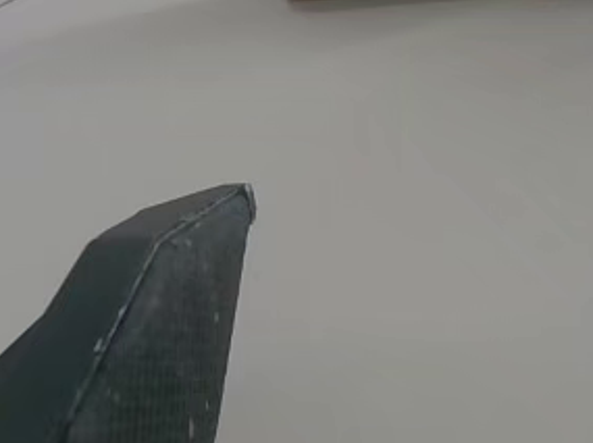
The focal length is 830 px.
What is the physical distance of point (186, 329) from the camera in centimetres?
8.3

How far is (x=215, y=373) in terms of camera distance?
91 mm

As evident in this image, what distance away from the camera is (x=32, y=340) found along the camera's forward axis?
0.07m

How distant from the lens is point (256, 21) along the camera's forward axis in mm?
323

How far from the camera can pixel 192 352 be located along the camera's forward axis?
84mm

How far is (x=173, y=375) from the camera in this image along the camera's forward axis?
0.259 feet

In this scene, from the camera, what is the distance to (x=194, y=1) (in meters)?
0.34

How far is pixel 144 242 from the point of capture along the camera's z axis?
79mm

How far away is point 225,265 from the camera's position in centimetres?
9.5
